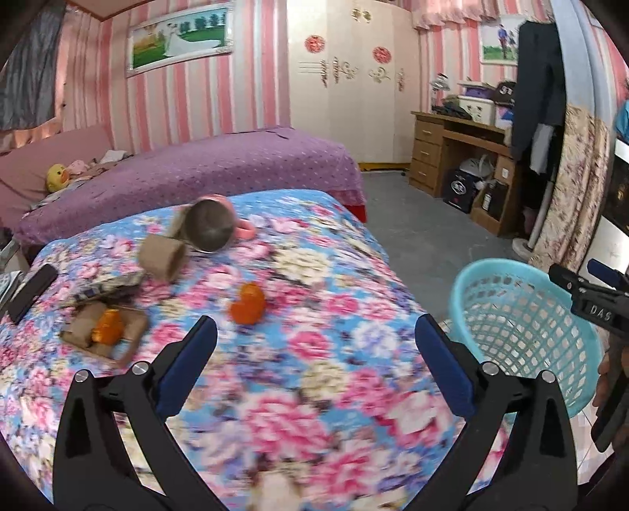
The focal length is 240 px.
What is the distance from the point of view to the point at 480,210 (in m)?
1.474

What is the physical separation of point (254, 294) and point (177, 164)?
42.65 inches

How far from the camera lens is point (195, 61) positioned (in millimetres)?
1881

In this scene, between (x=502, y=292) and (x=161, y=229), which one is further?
(x=161, y=229)

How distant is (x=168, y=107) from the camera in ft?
6.766

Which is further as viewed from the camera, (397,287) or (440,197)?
(440,197)

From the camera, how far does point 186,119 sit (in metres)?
2.223

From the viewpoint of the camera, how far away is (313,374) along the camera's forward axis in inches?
6.69

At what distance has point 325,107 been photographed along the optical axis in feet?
6.904

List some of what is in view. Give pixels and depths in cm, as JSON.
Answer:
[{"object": "soft quilt", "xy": [315, 413], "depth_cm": 14.5}, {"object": "orange peel", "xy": [247, 303], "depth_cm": 21.2}]

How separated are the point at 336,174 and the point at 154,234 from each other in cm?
89.3

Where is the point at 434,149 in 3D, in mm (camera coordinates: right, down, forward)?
(1031, -862, 1771)

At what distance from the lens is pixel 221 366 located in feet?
0.569

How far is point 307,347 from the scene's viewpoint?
192mm

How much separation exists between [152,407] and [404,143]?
3.003 meters

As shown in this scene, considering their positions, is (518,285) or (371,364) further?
(518,285)

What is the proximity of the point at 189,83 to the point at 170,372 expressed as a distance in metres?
3.061

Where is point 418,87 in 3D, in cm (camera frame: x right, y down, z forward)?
(121.9, -191.0, 219.8)
